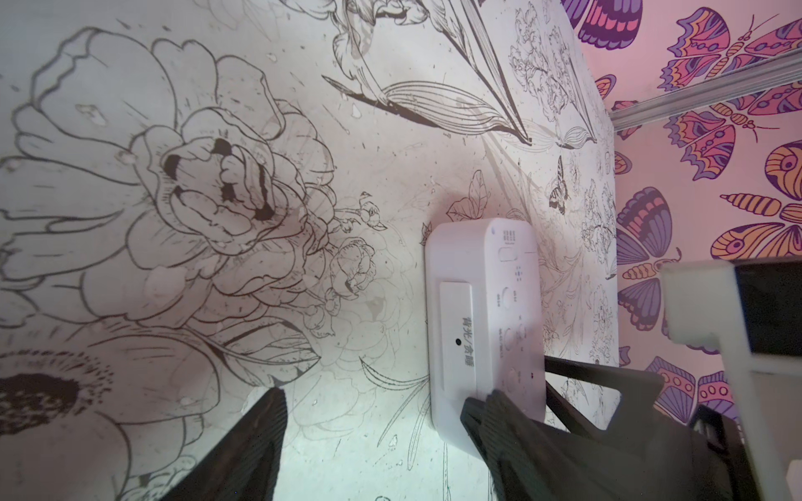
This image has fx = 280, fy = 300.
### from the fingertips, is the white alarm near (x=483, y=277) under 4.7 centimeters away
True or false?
false

